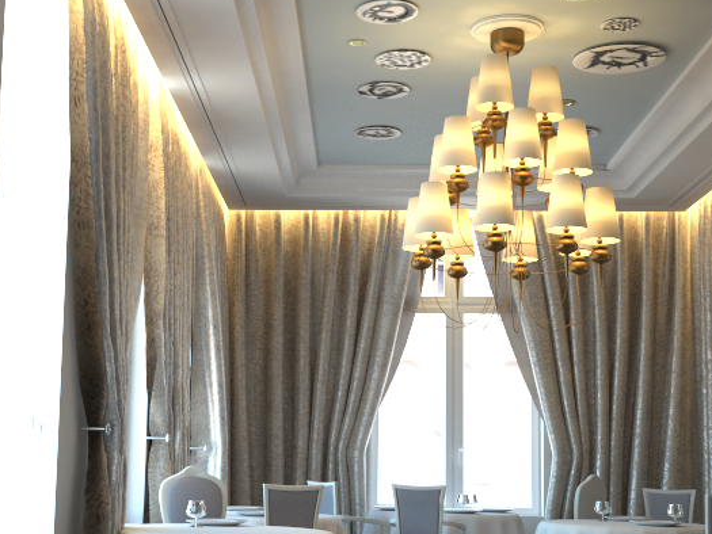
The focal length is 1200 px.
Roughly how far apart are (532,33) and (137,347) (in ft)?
12.7

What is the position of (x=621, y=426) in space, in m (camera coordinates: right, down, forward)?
(2.79, 1.68, 12.90)

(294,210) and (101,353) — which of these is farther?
(294,210)

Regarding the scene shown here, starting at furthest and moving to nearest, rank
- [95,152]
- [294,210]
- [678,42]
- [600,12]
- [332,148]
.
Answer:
[294,210] > [332,148] > [678,42] > [600,12] > [95,152]

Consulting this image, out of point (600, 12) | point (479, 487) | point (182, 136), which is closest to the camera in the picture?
point (600, 12)

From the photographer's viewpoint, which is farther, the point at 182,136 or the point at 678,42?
the point at 182,136

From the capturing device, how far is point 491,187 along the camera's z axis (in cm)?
771

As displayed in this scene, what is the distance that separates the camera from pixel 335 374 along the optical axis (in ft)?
43.1

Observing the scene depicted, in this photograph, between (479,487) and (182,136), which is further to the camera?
(479,487)

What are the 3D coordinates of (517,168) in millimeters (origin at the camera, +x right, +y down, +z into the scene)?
(1037, -634, 7930)

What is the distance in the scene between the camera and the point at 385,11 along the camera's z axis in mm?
8241

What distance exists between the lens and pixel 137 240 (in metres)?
8.34

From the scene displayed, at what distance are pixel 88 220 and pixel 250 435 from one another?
6.63 meters

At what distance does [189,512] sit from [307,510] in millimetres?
1502

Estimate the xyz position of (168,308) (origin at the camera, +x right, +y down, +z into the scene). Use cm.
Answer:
(-149, 33, 951)

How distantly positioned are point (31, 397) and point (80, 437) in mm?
617

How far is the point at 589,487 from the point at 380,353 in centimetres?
278

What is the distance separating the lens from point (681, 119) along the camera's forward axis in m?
10.4

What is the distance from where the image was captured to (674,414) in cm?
1289

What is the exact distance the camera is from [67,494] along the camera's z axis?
6839mm

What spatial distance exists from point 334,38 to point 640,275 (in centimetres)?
594

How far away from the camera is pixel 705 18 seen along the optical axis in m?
8.45

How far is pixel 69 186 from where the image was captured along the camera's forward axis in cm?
688
